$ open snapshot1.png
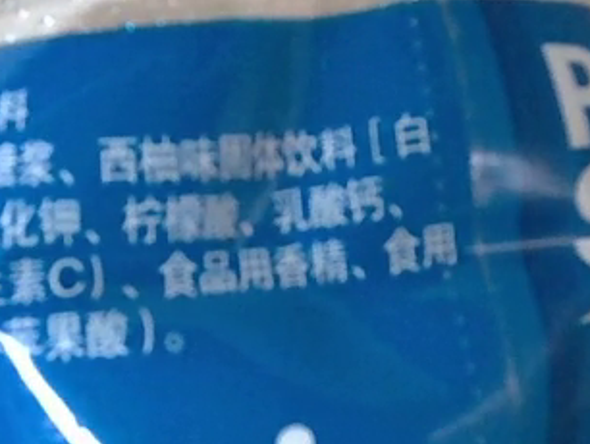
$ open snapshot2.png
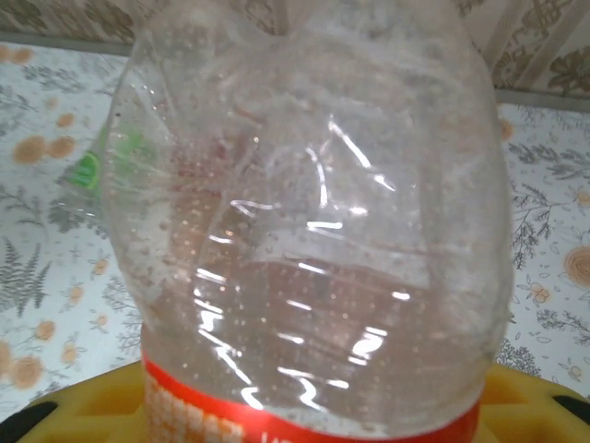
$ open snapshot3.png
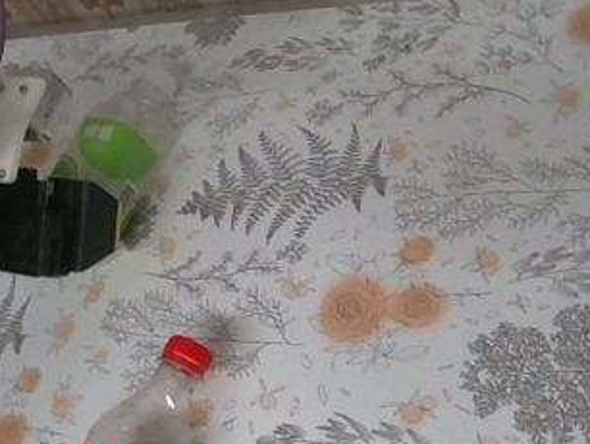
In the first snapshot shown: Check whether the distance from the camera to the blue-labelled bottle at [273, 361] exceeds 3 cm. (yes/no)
Yes
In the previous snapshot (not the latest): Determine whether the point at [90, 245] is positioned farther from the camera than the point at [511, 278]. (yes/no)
Yes
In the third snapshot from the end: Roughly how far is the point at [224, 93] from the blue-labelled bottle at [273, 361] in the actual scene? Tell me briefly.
2.2 cm or so.
